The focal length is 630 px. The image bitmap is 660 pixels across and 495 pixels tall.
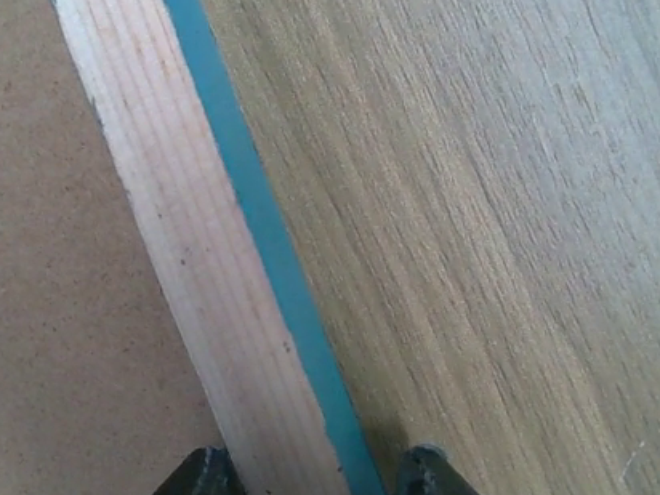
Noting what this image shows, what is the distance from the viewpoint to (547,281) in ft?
0.317

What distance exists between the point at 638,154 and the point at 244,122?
0.059m

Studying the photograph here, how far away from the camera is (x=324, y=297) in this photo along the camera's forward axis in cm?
10.0

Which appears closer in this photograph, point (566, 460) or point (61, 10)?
point (61, 10)

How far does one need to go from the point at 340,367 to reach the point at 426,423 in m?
0.017

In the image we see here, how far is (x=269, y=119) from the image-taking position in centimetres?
9.8

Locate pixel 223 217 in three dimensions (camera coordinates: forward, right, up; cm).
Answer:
(8.1, -1.4, 0.4)

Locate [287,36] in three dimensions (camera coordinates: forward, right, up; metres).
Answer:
(0.096, -0.006, 0.032)

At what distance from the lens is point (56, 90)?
91 mm

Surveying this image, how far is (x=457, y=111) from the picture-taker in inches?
3.73

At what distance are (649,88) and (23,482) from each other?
114 millimetres

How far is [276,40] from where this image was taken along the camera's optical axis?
9.6cm

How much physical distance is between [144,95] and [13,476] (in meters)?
0.066

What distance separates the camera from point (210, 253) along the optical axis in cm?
8.1

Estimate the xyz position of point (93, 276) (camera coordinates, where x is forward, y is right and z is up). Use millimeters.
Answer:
(94, -36, -4)

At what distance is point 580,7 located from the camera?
9.2cm

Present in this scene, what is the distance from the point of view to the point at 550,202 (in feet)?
0.313

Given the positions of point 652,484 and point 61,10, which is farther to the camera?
point 652,484

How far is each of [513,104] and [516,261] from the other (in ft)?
0.077

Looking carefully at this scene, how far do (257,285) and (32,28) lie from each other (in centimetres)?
5.1
